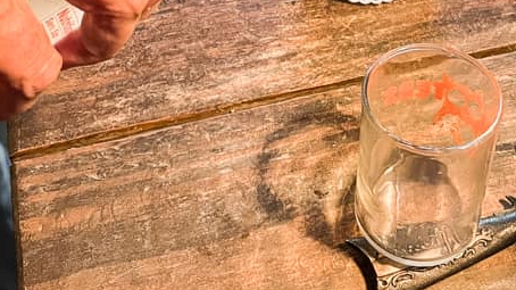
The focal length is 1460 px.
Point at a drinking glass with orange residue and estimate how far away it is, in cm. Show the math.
Location: (425, 152)
Opposite edges: (412, 266), (437, 46)
Apparent span = √((437 − 412)² + (266 − 46)²) = 221 px
True span ≈ 9.2 cm
Distance from the camera = focal length × true span / apparent span = 1460 × 9.2 / 221 = 60.8 cm
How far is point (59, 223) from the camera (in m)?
0.610
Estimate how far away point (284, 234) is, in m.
0.611
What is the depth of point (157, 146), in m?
0.636
